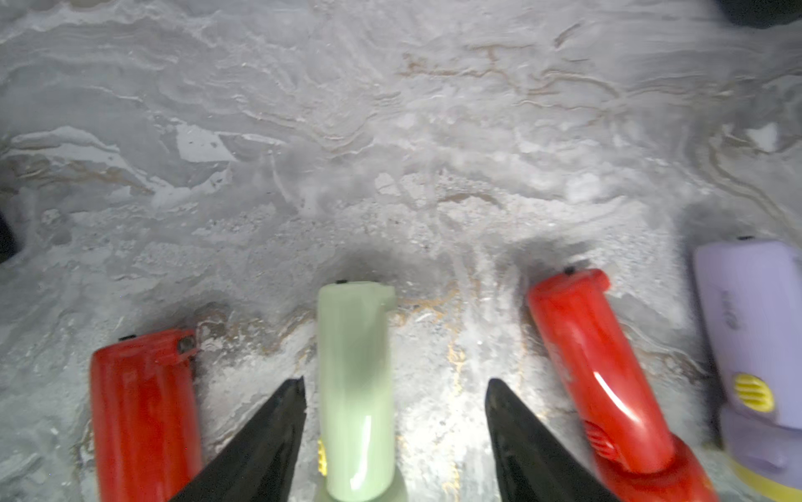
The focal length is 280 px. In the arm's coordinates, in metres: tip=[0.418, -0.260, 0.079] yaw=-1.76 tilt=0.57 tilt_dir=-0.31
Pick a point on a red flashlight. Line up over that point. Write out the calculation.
Red flashlight: at (650, 467)
Where the gripper would land: (388, 355)
Offset right in the image ≈ 0.123 m
Offset up in the image ≈ -0.049 m
Image right, in the arm's axes = (cos(yaw), sin(yaw)) = (cos(-1.76), sin(-1.76)) = (-0.188, -0.982)
Image up, in the arm's axes = (-sin(yaw), cos(yaw)) = (0.982, -0.188)
Move = offset right · image right + offset up · image up = 0.123 · (-0.188, -0.982) + (-0.049) · (0.982, -0.188) = (-0.071, -0.112) m
Target = tip + move = (0.418, -0.260) + (-0.071, -0.112) = (0.347, -0.372) m
Length of the move = √((-0.071)² + (-0.112)²) = 0.133 m
Lined up before the move (within 0.02 m)? 0.133 ≥ 0.02, so no
